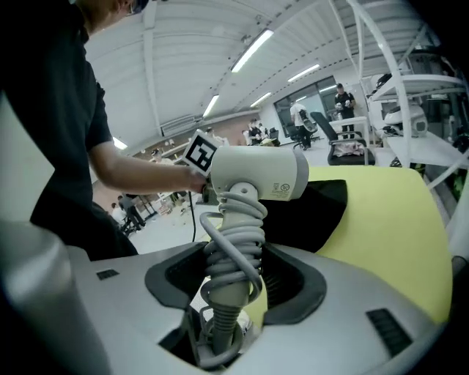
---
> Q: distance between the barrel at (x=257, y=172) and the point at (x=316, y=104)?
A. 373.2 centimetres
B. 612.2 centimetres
B. 612.2 centimetres
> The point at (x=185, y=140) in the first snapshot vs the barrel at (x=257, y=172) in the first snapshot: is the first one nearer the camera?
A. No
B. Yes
A. No
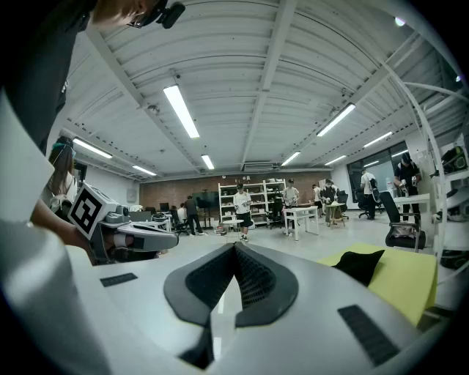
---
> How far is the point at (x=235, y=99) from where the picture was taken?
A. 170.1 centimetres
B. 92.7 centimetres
A. 170.1 centimetres
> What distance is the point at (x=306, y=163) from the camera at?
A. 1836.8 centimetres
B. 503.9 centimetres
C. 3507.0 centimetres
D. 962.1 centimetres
B. 503.9 centimetres
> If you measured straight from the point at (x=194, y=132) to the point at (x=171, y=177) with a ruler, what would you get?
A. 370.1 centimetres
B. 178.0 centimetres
A. 370.1 centimetres
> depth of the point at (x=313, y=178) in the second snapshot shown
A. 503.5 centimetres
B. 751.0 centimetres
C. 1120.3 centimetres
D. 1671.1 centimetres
A. 503.5 centimetres
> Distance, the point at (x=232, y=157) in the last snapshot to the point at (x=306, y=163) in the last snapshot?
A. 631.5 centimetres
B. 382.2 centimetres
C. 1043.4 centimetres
B. 382.2 centimetres
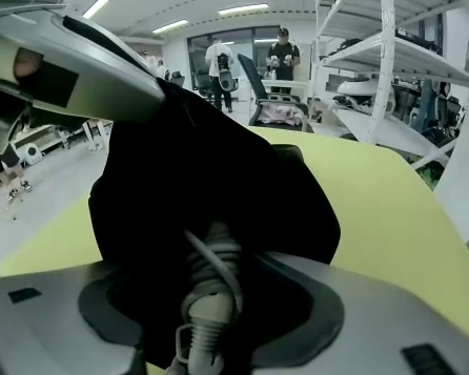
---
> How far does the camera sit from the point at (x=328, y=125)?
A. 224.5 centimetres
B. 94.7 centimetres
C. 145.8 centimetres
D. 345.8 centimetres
A. 224.5 centimetres
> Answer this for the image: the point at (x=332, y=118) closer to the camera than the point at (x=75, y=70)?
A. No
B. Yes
A. No
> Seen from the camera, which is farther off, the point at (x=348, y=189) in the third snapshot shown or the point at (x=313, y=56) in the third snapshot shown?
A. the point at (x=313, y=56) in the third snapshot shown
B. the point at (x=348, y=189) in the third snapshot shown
A. the point at (x=313, y=56) in the third snapshot shown
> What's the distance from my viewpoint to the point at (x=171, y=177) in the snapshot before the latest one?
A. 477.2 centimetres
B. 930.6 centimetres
A. 477.2 centimetres
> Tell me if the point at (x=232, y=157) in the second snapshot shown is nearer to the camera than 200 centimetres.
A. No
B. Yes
A. No
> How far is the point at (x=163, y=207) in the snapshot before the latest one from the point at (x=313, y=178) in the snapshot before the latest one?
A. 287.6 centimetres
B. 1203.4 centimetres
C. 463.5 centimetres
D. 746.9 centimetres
D. 746.9 centimetres
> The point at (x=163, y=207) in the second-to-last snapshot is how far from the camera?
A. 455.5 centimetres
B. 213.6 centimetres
A. 455.5 centimetres
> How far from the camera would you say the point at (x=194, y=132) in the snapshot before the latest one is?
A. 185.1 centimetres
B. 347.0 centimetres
A. 185.1 centimetres
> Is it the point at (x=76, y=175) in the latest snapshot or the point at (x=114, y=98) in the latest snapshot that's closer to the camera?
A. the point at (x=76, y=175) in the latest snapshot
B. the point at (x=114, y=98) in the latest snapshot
B. the point at (x=114, y=98) in the latest snapshot
